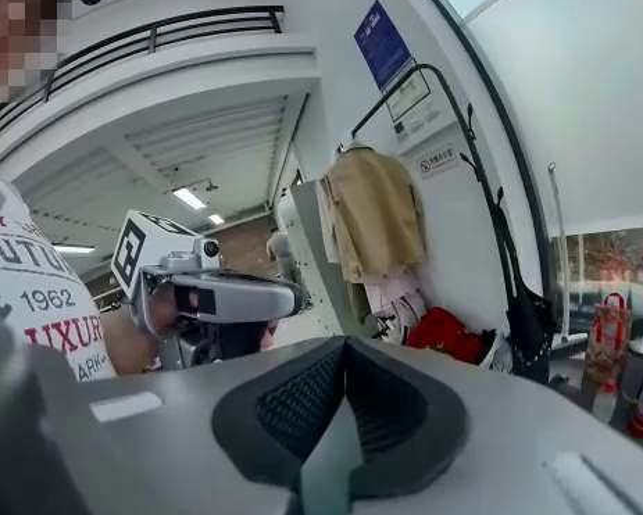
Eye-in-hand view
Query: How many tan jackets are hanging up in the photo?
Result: There is one tan jacket hanging up.
Query: What depth does the camera see the spot at (170,147) at?
Result: 214.7 cm
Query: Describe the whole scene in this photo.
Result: A wide-angle view shows a grey surface with dark gripper fingers in front, and a person in a white printed top holding a device with a black-and-white marker box on it. Behind them are clothes hanging by a white wall, bags to the right, and an upper level with a dark railing.
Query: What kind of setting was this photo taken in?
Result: It was taken indoors, in a white-walled room with an upper level and ceiling lights.
Query: Need to know if the black bag located at (531,321) is further from the camera than the spot at (542,206).
Result: nope
Query: Depth of the spot at (379,156) from the viewer?
Result: 111.7 cm
Query: What depth does the camera see the rack located at (483,182) at?
Result: 52.4 cm
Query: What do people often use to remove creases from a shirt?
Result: An iron
